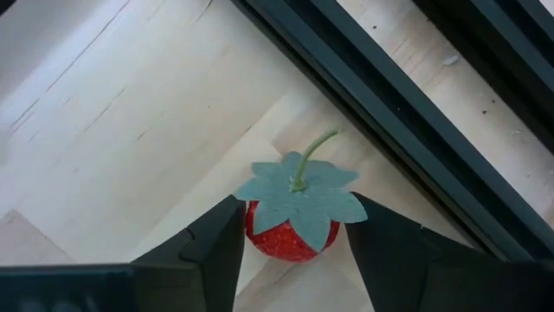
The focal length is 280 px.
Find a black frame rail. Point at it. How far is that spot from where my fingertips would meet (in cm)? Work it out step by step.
Where the fingertips would meet: pixel (303, 204), depth ~ 10.9 cm
Black frame rail: pixel (310, 27), depth ~ 10.2 cm
Ahead = object depth - fingertip depth = 10.2 - 10.9 = -0.7 cm
Right of the fingertips ~ 0.2 cm
Down from the fingertips ~ -6.5 cm
Distance = sqrt(ahead**2 + right**2 + down**2) = sqrt((-0.7)**2 + 0.2**2 + (-6.5)**2) = 6.5 cm
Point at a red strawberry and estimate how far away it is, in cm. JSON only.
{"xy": [280, 243], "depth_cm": 8.8}
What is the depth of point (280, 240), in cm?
8.8
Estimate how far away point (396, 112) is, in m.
0.10
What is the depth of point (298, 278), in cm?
12.2
